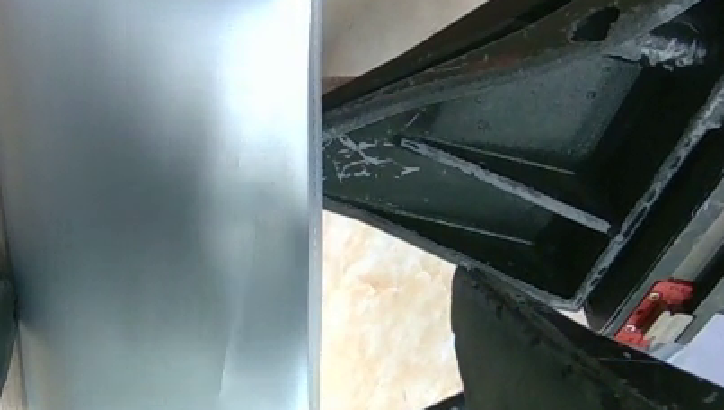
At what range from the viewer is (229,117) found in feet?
0.423

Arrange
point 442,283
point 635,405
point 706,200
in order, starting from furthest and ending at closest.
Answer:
1. point 442,283
2. point 706,200
3. point 635,405

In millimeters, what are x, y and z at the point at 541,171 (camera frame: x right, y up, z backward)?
(38, 7, -178)

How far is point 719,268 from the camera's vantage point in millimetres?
168

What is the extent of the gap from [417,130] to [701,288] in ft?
0.213

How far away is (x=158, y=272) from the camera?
0.449 feet

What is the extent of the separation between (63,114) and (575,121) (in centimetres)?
10.6

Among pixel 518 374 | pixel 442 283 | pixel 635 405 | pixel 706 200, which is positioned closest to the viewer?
pixel 635 405

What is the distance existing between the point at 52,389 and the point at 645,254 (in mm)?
122

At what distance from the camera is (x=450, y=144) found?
0.175m

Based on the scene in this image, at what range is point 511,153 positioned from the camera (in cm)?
17.8

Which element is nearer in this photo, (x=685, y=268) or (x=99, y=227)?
(x=99, y=227)

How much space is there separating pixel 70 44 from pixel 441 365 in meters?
0.251

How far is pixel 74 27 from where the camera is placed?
0.121m

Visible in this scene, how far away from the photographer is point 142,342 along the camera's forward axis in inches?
5.58

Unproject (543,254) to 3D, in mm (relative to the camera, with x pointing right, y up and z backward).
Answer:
(40, -11, -187)

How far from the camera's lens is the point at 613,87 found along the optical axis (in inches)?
6.61

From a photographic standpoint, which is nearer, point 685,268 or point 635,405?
point 635,405

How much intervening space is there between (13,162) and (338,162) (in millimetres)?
74

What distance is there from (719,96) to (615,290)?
0.151 ft

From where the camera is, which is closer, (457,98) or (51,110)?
(51,110)

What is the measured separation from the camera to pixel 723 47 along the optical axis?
14.9cm

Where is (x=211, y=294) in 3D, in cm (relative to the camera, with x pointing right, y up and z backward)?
(-2.8, -1.6, -13.9)
